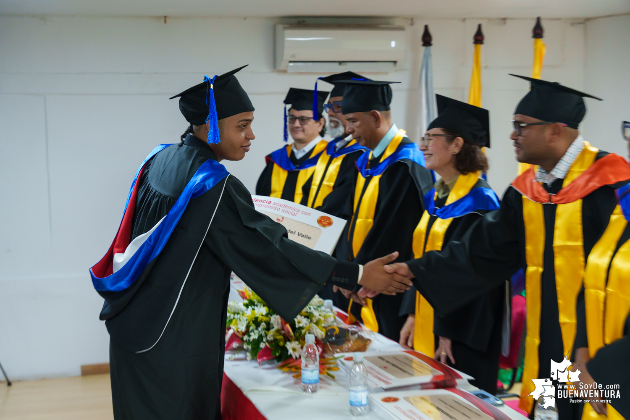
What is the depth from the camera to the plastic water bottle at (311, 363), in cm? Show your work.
Edge pixels: (309, 333), (310, 392)
Real span across the line of sight ~ 21.6 cm
Span in the image = sqrt((310 - 309)**2 + (392 - 333)**2) = 59 px
Focal length ~ 520 px
Depth = focal length * real span / span in the image = 520 * 21.6 / 59 = 190.4 cm
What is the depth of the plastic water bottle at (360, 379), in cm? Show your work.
Edge pixels: (358, 351), (359, 415)
Real span across the line of sight ~ 20.8 cm
Span in the image = sqrt((359 - 358)**2 + (415 - 351)**2) = 64 px
Depth = focal length * real span / span in the image = 520 * 20.8 / 64 = 169.0 cm
